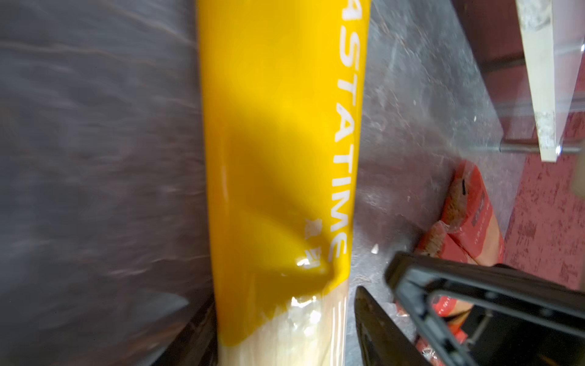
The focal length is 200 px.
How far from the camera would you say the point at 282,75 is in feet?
0.231

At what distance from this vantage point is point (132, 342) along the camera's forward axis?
7.8 cm

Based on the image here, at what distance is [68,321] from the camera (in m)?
0.067

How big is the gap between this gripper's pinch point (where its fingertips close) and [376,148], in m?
0.115

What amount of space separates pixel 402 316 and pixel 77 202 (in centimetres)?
27.4

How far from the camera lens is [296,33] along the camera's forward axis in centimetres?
7.1

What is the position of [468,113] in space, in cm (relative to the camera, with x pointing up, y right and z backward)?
(8.0, 22.3, -25.6)

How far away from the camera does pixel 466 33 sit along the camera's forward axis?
218 millimetres

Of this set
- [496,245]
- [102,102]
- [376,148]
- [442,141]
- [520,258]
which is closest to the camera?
[102,102]

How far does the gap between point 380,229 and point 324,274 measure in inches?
3.90

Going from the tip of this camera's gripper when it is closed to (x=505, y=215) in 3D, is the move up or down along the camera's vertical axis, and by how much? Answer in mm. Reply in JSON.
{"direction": "down", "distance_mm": 26}

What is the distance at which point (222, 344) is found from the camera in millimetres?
79

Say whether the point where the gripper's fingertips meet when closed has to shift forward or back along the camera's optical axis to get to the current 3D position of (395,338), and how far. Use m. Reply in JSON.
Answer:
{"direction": "back", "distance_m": 0.029}

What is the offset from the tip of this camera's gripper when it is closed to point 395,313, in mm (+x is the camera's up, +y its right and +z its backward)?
(-75, 108, -116)

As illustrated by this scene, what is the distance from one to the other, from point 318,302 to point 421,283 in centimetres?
4.2

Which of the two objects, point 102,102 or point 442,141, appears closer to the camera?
point 102,102

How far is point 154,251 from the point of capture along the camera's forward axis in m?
0.078

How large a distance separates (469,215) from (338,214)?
22.2 cm

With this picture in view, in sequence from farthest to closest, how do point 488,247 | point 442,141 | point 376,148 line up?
1. point 488,247
2. point 442,141
3. point 376,148

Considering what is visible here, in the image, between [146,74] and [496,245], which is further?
[496,245]

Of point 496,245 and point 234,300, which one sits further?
point 496,245

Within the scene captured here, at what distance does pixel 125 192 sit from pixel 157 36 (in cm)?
5.1

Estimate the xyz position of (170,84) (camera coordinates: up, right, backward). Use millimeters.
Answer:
(33, -43, -74)

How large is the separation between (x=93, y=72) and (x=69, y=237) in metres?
0.048

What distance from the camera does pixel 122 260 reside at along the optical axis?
0.240ft

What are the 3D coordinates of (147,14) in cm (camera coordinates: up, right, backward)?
(5.2, -4.7, -6.8)

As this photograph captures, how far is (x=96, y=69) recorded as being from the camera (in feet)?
0.206
